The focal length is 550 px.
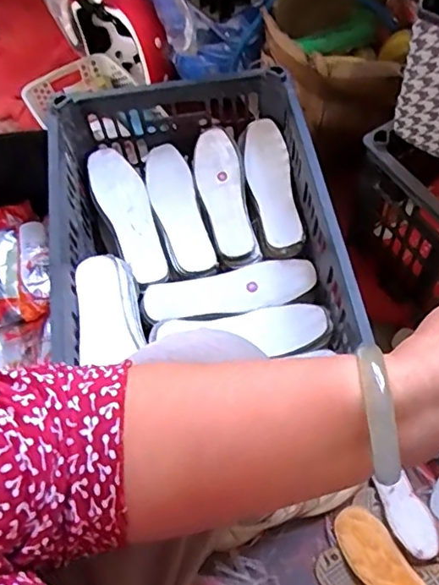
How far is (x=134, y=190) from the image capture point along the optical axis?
0.839 meters

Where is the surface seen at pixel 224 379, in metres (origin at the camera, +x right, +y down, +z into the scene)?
(0.003, 0.048, 0.305)

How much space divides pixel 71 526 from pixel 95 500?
0.018m

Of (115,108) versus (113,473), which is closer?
(113,473)

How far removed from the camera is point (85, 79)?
3.785 ft

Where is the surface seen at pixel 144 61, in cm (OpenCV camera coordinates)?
(-14.5, -45.2, 110.9)

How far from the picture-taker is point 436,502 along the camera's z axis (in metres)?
0.752

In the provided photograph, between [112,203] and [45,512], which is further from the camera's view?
[112,203]

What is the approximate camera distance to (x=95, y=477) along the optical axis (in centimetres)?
28.8

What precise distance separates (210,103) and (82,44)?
0.508 meters

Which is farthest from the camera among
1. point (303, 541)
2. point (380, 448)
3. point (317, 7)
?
point (317, 7)

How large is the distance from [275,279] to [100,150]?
0.343 m

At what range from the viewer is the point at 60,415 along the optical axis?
0.297 m

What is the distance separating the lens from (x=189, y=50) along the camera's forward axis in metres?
0.982

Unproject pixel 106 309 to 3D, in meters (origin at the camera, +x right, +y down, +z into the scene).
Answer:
(-0.139, 0.022, 0.696)

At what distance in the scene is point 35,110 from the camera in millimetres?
1148

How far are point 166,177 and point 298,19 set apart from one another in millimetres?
331

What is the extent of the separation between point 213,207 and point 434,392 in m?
0.587

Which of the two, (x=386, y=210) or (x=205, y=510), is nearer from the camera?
(x=205, y=510)

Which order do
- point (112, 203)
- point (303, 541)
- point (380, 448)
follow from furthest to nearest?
point (112, 203)
point (303, 541)
point (380, 448)

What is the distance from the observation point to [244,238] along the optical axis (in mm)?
793

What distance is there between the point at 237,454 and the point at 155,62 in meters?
0.932

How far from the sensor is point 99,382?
0.316 m
